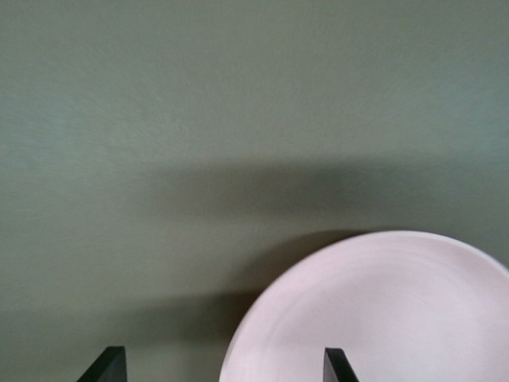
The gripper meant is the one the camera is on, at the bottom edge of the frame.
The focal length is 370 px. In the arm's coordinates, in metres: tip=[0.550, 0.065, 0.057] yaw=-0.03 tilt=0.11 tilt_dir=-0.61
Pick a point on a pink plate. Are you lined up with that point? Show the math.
Pink plate: pixel (437, 328)
Where the gripper would land: (221, 321)
Offset right in the image ≈ 0.135 m
Offset up in the image ≈ -0.011 m
Image right, in the arm's axes = (cos(yaw), sin(yaw)) = (cos(-0.03), sin(-0.03)) = (1.000, -0.030)
Image up, in the arm's axes = (-sin(yaw), cos(yaw)) = (0.030, 1.000)
Move = offset right * image right + offset up * image up = 0.135 * (1.000, -0.030) + (-0.011) * (0.030, 1.000) = (0.135, -0.015) m
New position = tip + move = (0.550, 0.065) + (0.135, -0.015) = (0.685, 0.050) m
Length of the move = sqrt(0.135^2 + (-0.015)^2) = 0.136 m
Lined up (within 0.02 m)? 0.136 >= 0.02, so no
